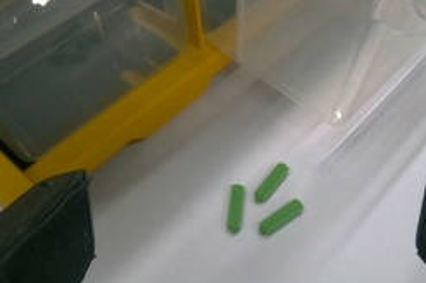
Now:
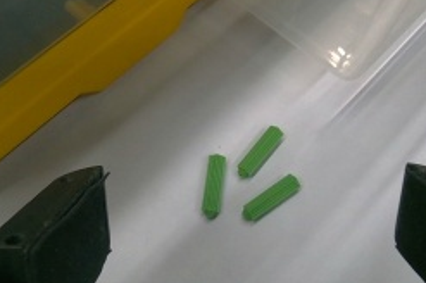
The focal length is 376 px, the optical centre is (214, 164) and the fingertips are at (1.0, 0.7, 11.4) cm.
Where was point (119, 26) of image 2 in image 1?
[162, 90]
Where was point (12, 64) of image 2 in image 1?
[82, 118]
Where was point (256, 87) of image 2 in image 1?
[266, 134]
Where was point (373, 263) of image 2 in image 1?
[364, 270]
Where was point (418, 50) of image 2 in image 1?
[392, 105]
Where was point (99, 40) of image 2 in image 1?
[147, 100]
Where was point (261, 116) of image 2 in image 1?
[271, 156]
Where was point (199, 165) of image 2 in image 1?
[223, 193]
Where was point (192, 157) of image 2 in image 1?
[217, 187]
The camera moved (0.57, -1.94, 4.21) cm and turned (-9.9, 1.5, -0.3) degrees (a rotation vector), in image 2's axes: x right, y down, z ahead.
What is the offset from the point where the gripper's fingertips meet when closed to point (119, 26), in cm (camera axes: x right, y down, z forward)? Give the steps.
Match in image 1: (162, 90)
Lens distortion: small
Without the rotation = (162, 90) rotated by (9.9, -1.5, 0.3) degrees = (150, 19)
Shift in x = 150 − 119 = 31 px
Pixels from centre = 150 − 214 = -64 px
Depth = (focal length × move right − pixels from centre × move ahead) / shift = (376 × 0.57 − (-64) × 4.21) / 31 = (214.32 − (-269.44)) / 31 = 483.76 / 31 = 15.6 cm
Right of the camera = (x − centre x) × depth / focal length = (119 − 214) × 15.6 / 376 = -3.9 cm
Down from the camera = (y − centre y) × depth / focal length = (26 − 164) × 15.6 / 376 = -5.7 cm
Offset = (right, down, depth) − fingertips = (-3.9, -5.7, 15.6) − (1.0, 0.7, 11.4) = (-4.9, -6.4, 4.2) cm
If I closed now, would that point be between the fingertips? no
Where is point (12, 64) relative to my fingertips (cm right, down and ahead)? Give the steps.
Match in image 1: (82, 118)
Lens distortion: small
Without the rotation = (82, 118) rotated by (9.9, -1.5, 0.3) degrees = (66, 48)
Shift in x = 66 − 12 = 54 px
Pixels from centre = 66 − 214 = -148 px
Depth = (focal length × move right − pixels from centre × move ahead) / shift = (376 × 0.57 − (-148) × 4.21) / 54 = (214.32 − (-623.08)) / 54 = 837.4 / 54 = 15.5 cm
Right of the camera = (x − centre x) × depth / focal length = (12 − 214) × 15.5 / 376 = -8.3 cm
Down from the camera = (y − centre y) × depth / focal length = (64 − 164) × 15.5 / 376 = -4.1 cm
Offset = (right, down, depth) − fingertips = (-8.3, -4.1, 15.5) − (1.0, 0.7, 11.4) = (-9.3, -4.8, 4.1) cm
If I closed now, would that point be between the fingertips? no
